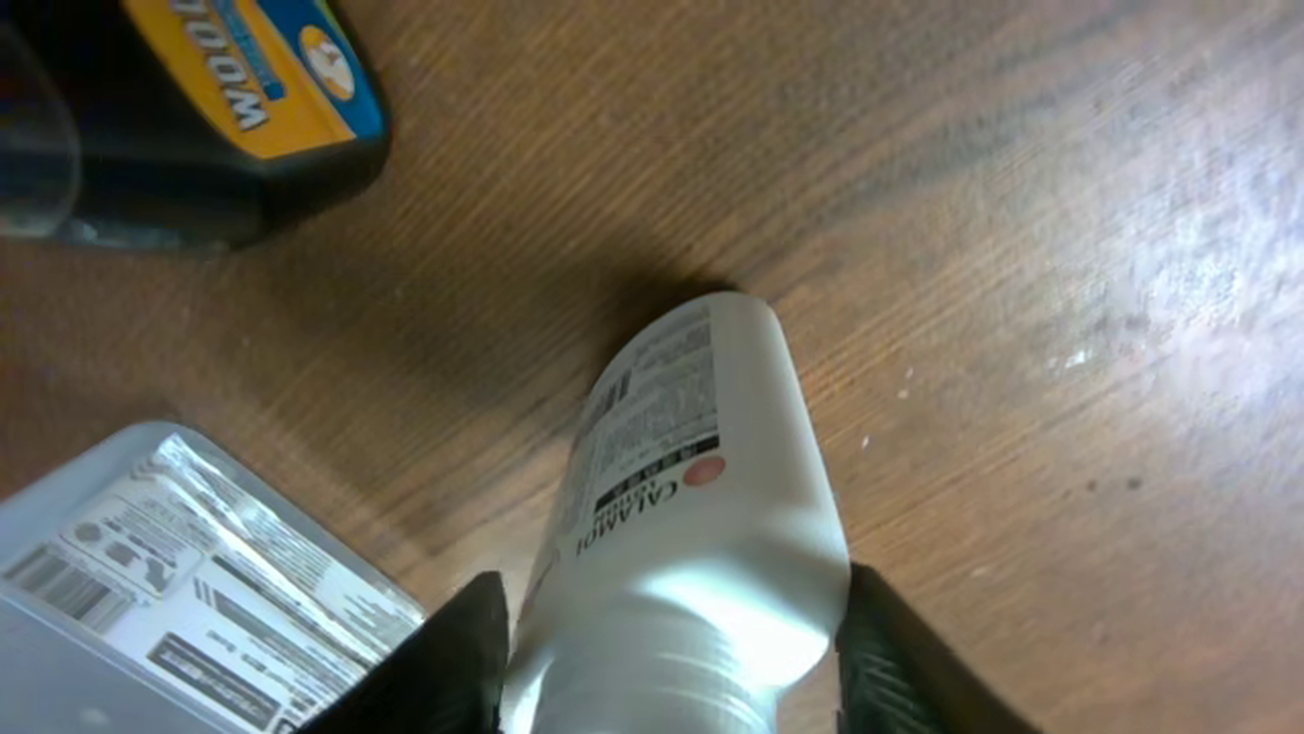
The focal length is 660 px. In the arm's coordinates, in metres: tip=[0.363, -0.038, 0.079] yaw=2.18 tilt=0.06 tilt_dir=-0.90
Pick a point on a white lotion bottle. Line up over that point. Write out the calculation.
White lotion bottle: pixel (701, 490)
Going straight down, the gripper lands at: (666, 357)
Error right in the image: about 0.008 m
Error up in the image: about 0.015 m, after correcting for the viewing angle (in raw pixels, the point is below the landing spot)
Image right, in the arm's axes = (cos(yaw), sin(yaw)) = (cos(2.18), sin(2.18)) = (-0.572, 0.820)
Image up, in the arm's axes = (-sin(yaw), cos(yaw)) = (-0.820, -0.572)
Move = error right * image right + error up * image up = 0.008 * (-0.572, 0.820) + 0.015 * (-0.820, -0.572) = (-0.017, -0.002) m
Goal = tip + move = (0.363, -0.038) + (-0.017, -0.002) = (0.346, -0.040) m
Length of the move = sqrt((-0.017)^2 + (-0.002)^2) = 0.017 m
Lined up before moving (within 0.02 m)? 0.017 < 0.02, so yes
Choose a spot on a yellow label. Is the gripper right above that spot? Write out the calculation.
Yellow label: pixel (225, 92)
Going straight down, the gripper lands at: (666, 357)
Error right in the image: about -0.063 m
Error up in the image: about 0.067 m
Image right, in the arm's axes = (cos(yaw), sin(yaw)) = (cos(2.18), sin(2.18)) = (-0.572, 0.820)
Image up, in the arm's axes = (-sin(yaw), cos(yaw)) = (-0.820, -0.572)
Move = error right * image right + error up * image up = -0.063 * (-0.572, 0.820) + 0.067 * (-0.820, -0.572) = (-0.019, -0.090) m
Goal = tip + move = (0.363, -0.038) + (-0.019, -0.090) = (0.344, -0.128) m
Length of the move = sqrt((-0.019)^2 + (-0.090)^2) = 0.092 m
Lined up (within 0.02 m)? 0.092 >= 0.02, so no
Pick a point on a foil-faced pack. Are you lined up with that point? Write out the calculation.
Foil-faced pack: pixel (184, 592)
Going straight down, the gripper lands at: (666, 357)
Error right in the image: about -0.112 m
Error up in the image: about -0.043 m
Image right, in the arm's axes = (cos(yaw), sin(yaw)) = (cos(2.18), sin(2.18)) = (-0.572, 0.820)
Image up, in the arm's axes = (-sin(yaw), cos(yaw)) = (-0.820, -0.572)
Move = error right * image right + error up * image up = -0.112 * (-0.572, 0.820) + (-0.043) * (-0.820, -0.572) = (0.099, -0.067) m
Goal = tip + move = (0.363, -0.038) + (0.099, -0.067) = (0.462, -0.105) m
Length of the move = sqrt(0.099^2 + (-0.067)^2) = 0.120 m
Lined up (within 0.02 m)? 0.120 >= 0.02, so no
